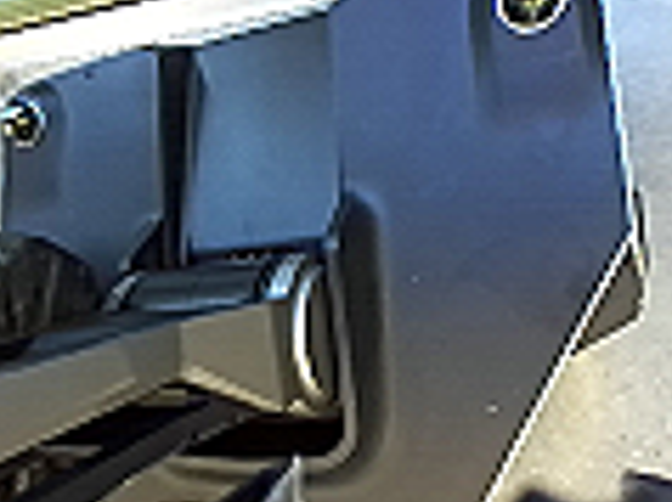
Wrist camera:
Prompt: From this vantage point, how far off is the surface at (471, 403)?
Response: Along the camera's viewing axis, the surface at (471, 403) is 39.4 cm out.

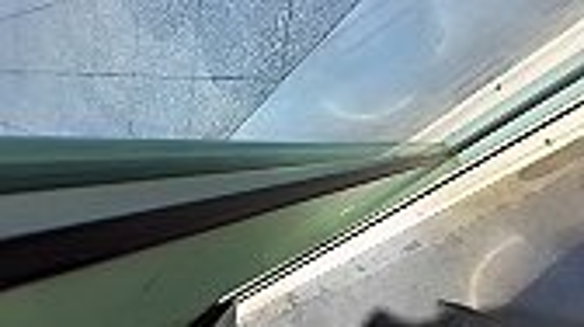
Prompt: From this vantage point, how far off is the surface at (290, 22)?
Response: Along the camera's viewing axis, the surface at (290, 22) is 97.7 cm out.

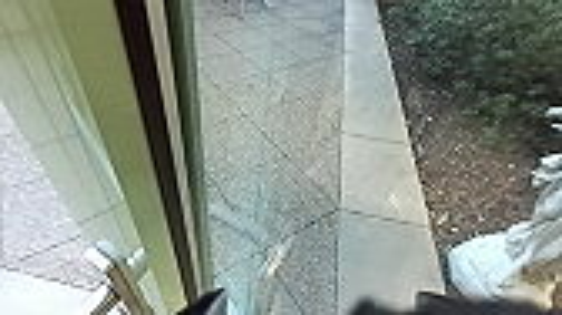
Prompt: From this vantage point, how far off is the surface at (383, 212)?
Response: Along the camera's viewing axis, the surface at (383, 212) is 133.1 cm out.

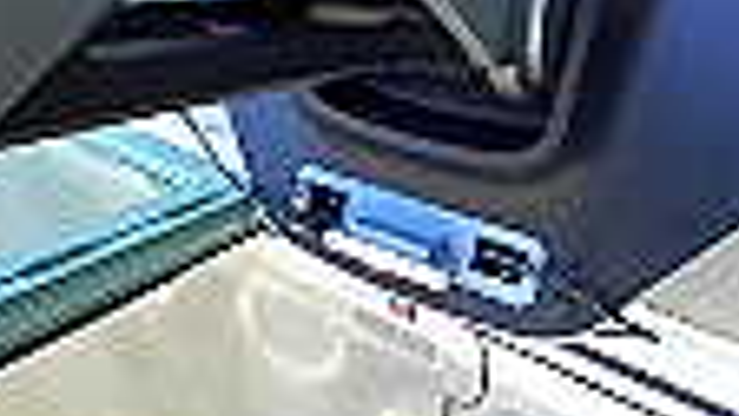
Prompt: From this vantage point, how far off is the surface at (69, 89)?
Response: Along the camera's viewing axis, the surface at (69, 89) is 16.3 cm out.

